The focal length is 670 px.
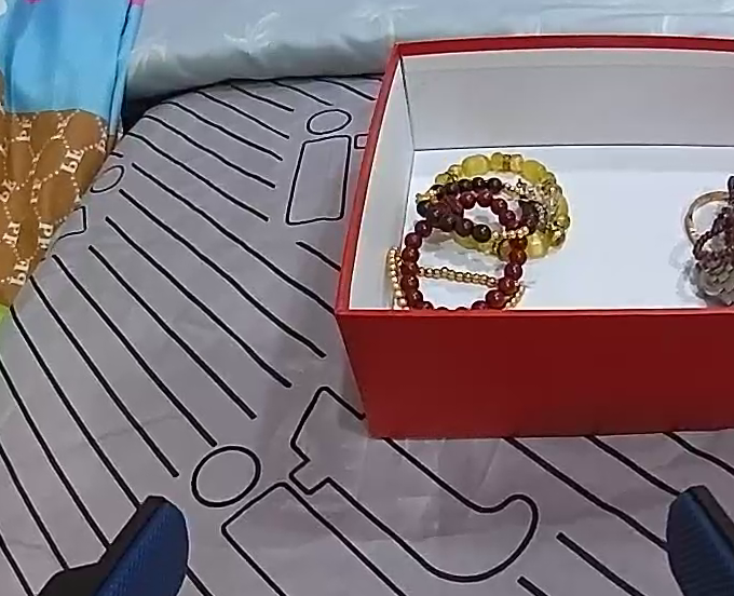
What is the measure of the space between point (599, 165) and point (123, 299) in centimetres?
24.7

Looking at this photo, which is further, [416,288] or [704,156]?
[704,156]

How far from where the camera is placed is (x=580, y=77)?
310 millimetres

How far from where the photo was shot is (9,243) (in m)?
0.399

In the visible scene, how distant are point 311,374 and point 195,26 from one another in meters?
0.313

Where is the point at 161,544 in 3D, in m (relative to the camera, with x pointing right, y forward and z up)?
(-0.032, 0.095, -0.038)

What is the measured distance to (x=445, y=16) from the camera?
1.289 ft

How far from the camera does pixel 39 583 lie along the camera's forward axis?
0.210 m

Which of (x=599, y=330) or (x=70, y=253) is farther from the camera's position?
(x=70, y=253)

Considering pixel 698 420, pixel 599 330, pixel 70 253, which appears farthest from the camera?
pixel 70 253

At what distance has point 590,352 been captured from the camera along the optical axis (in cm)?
18.5

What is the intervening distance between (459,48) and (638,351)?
0.630 ft

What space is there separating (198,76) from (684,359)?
0.371m

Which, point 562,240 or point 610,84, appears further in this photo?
point 610,84

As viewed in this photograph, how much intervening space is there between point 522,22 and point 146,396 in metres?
0.303

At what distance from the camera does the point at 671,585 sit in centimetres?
17.7

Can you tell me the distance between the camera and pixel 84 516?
228 mm

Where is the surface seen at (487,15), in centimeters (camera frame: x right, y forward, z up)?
(7.3, 38.8, 17.8)

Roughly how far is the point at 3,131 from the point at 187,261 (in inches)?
8.20

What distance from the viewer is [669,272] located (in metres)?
0.265

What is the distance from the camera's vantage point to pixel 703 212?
0.940 feet

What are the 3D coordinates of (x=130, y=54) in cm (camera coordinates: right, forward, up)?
(-17.4, 43.9, 17.5)

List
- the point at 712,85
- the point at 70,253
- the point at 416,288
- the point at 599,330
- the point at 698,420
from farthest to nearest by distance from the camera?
1. the point at 70,253
2. the point at 712,85
3. the point at 416,288
4. the point at 698,420
5. the point at 599,330
